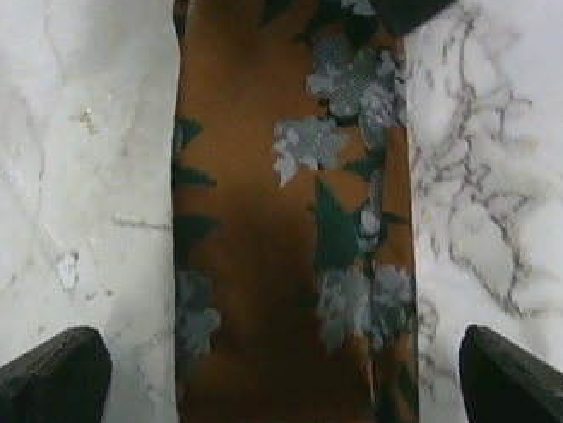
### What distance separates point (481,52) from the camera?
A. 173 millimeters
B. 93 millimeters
A.

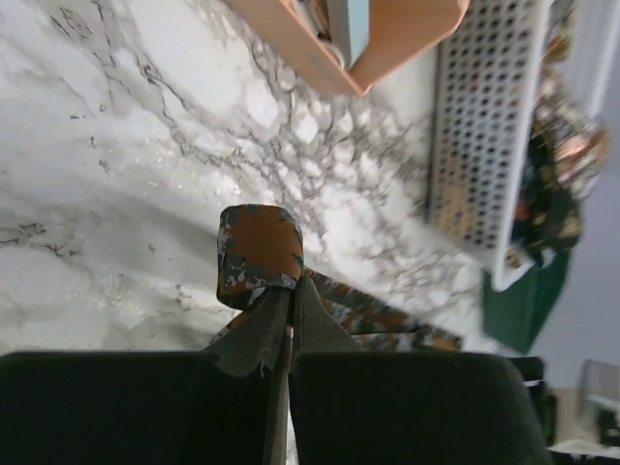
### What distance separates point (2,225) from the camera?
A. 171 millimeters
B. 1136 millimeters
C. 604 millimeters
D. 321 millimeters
A.

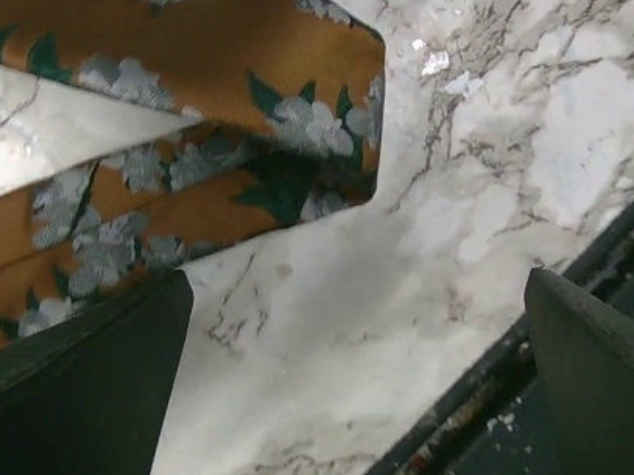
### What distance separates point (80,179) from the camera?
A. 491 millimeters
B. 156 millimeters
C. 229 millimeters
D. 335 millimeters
B.

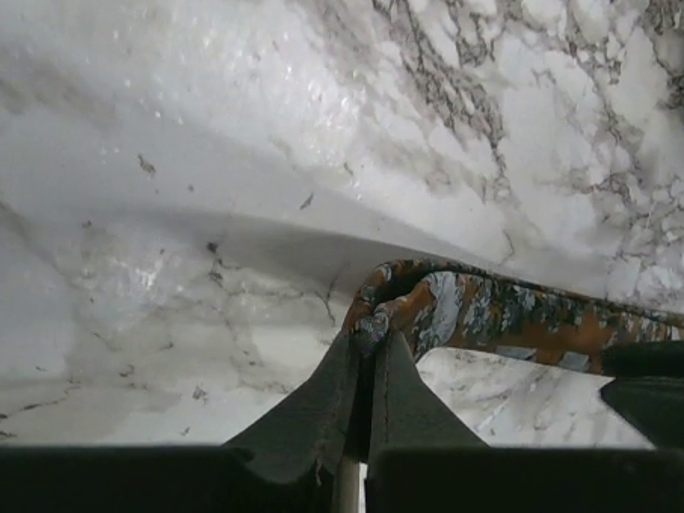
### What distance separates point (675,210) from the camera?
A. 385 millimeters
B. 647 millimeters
A.

